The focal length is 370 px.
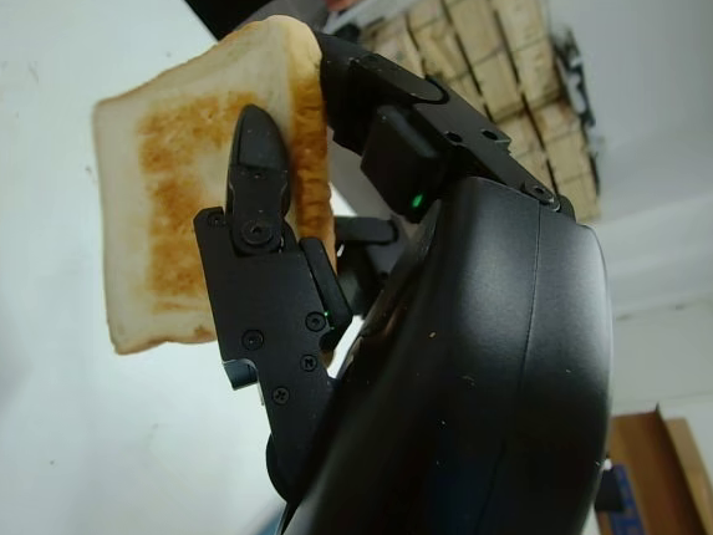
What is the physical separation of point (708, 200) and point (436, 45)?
2.172 meters

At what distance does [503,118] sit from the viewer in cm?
245.5

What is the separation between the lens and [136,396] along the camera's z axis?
0.220 metres

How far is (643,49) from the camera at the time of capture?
221.3 centimetres

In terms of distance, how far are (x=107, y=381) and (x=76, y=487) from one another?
0.053m

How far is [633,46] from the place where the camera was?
2.215 metres

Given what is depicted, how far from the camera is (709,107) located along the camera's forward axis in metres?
2.293

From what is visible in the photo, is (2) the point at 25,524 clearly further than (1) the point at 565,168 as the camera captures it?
No

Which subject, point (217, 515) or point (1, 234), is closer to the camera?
point (1, 234)

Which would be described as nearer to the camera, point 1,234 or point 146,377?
point 1,234

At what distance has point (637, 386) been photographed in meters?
2.835

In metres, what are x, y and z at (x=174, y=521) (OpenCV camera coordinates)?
(-0.108, 0.151, 0.218)

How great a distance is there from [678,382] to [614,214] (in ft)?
4.206

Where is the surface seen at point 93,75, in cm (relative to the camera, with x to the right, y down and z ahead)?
(-18.6, -13.6, 25.4)

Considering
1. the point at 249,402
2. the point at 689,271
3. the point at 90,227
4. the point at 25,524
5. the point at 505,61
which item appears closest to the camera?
the point at 25,524

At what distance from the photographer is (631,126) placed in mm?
2471

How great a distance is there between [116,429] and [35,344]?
63 mm

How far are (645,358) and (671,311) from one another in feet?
1.625

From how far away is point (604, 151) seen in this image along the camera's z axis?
8.500 feet

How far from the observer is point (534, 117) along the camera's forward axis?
7.964 feet

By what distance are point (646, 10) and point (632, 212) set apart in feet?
4.291

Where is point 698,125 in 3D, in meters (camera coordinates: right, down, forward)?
(2.159, -0.899, 2.363)

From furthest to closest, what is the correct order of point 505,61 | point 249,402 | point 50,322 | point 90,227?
point 505,61, point 249,402, point 90,227, point 50,322
